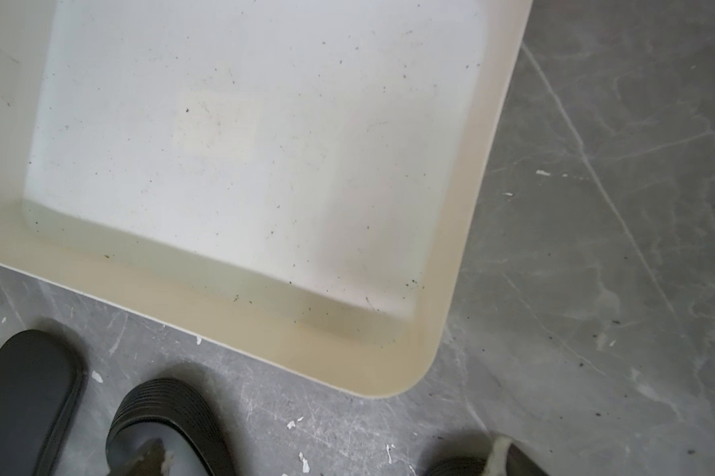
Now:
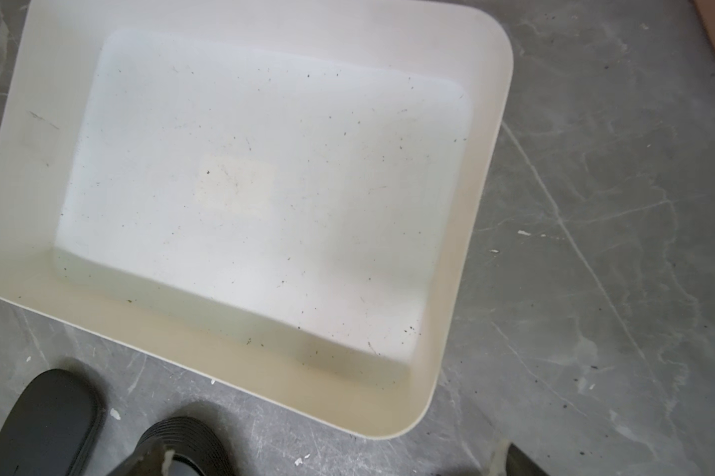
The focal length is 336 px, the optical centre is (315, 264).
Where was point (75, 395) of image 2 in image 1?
[53, 356]
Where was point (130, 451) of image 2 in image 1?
[114, 416]
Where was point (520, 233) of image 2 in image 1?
[538, 173]
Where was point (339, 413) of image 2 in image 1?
[333, 371]
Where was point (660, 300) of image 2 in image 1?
[696, 247]
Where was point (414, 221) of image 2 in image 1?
[418, 161]
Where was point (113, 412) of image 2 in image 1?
[95, 375]
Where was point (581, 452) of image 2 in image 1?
[597, 413]
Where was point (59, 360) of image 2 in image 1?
[35, 320]
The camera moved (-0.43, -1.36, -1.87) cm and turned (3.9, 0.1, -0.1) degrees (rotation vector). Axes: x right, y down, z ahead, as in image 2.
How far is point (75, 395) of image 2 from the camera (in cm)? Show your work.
In image 1: (53, 356)
Lens distortion: small, but non-square pixels can throw off triangulation
Depth: about 21.8 cm
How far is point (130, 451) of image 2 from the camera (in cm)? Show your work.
In image 1: (114, 416)
Lens distortion: small, but non-square pixels can throw off triangulation
Depth: about 22.4 cm
